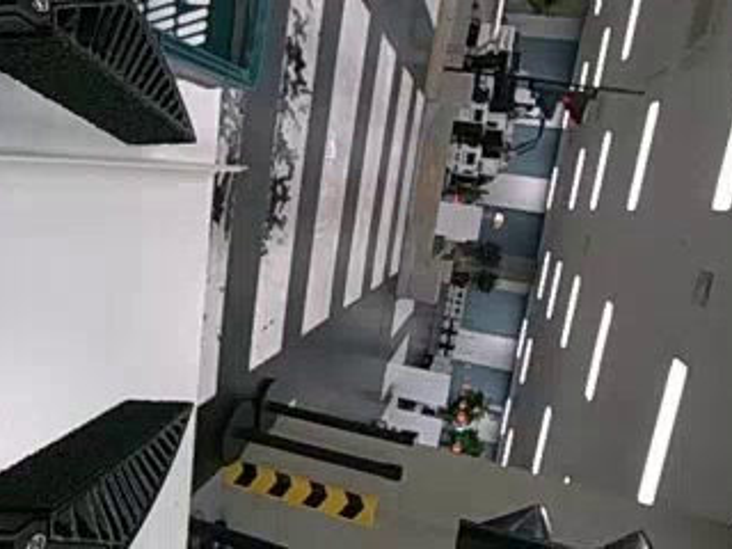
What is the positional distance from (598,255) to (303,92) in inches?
235.08

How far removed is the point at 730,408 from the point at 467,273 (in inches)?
443.49

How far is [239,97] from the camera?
2051 mm

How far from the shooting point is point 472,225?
8.952 metres

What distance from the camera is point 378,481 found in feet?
8.667

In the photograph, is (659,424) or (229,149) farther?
(659,424)

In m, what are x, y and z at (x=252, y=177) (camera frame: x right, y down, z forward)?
(-0.522, -0.450, 2.294)

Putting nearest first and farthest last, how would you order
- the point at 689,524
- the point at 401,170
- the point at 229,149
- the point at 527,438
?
the point at 229,149
the point at 689,524
the point at 401,170
the point at 527,438

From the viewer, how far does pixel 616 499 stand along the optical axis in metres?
2.782

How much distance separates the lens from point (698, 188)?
13.375ft

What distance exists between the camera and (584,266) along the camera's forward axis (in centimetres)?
808.1

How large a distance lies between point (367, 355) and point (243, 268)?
3392 mm

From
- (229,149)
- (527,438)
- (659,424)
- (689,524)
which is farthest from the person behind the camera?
(527,438)

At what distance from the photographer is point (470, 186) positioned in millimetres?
9937

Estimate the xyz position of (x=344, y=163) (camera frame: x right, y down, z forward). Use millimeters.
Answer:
(-154, -793, 3538)

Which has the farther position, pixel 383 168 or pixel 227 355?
pixel 383 168

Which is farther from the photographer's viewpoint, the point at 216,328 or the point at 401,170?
the point at 401,170

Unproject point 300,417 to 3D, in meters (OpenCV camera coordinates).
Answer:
(-0.376, 0.827, 2.874)

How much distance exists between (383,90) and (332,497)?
10.589 ft

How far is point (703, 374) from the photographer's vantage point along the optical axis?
339.4cm

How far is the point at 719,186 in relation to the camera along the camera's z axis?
362.6cm

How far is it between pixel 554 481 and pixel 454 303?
11.668 m

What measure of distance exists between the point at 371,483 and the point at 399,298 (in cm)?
461.5
